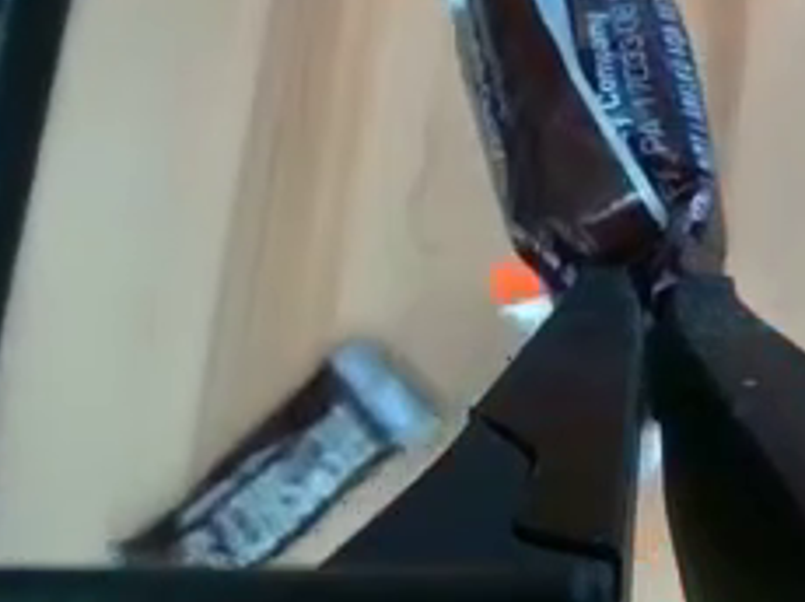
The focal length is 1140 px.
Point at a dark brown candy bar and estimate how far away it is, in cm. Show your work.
Location: (351, 414)
Edge pixels: (243, 441), (313, 519)
Apparent size = √((313 − 243)² + (519 − 441)²) = 105 px
Real size ≈ 2.5 cm
Distance from the camera = focal length × real size ÷ apparent size = 1140 × 2.5 ÷ 105 = 27.1 cm
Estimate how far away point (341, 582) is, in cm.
3.6
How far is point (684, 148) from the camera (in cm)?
11.7
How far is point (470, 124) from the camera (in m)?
0.275
